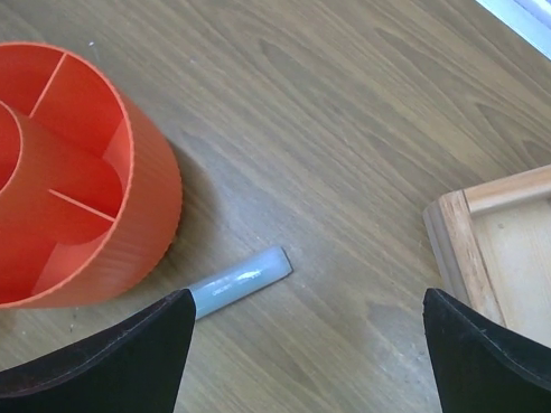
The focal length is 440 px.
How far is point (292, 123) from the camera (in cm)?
33.6
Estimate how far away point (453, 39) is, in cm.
34.5
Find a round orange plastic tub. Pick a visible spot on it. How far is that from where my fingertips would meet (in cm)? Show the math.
Where the fingertips would meet: pixel (306, 300), depth: about 14.9 cm
Round orange plastic tub: pixel (73, 184), depth: about 24.3 cm
Forward = object depth - fingertip depth = 24.3 - 14.9 = 9.4 cm
Right of the fingertips: about -13.4 cm
Down from the fingertips: about -5.2 cm
Total distance = sqrt(forward^2 + right^2 + down^2) = sqrt(9.4^2 + (-13.4)^2 + (-5.2)^2) = 17.2 cm
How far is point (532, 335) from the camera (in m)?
0.31
